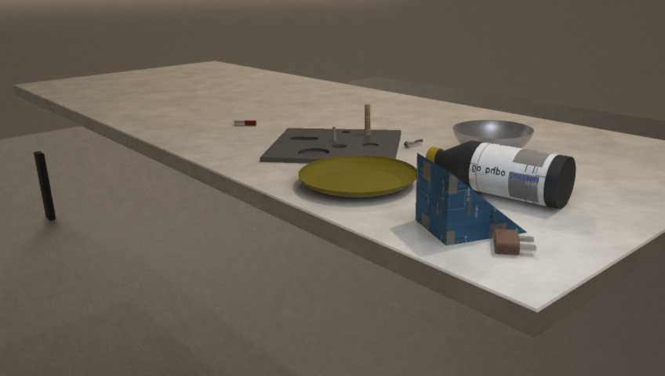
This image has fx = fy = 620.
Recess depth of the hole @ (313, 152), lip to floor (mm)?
5 mm
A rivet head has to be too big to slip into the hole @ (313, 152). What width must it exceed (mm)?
51 mm
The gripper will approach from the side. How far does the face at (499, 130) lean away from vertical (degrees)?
33 deg
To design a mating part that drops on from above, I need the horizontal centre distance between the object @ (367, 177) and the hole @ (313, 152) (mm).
156 mm
